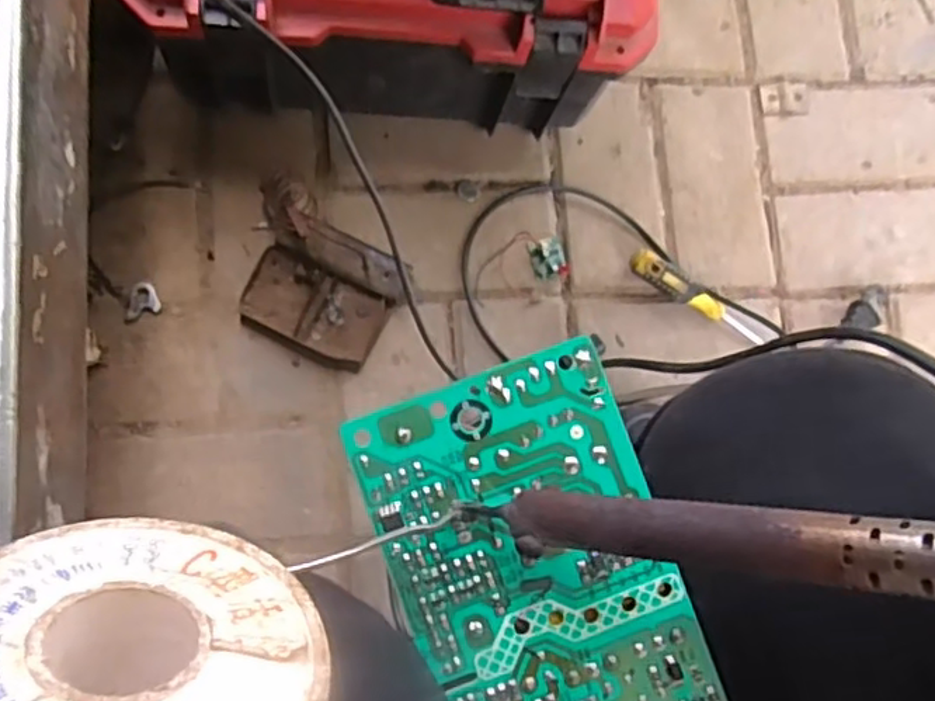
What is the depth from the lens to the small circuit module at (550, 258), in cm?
67.7
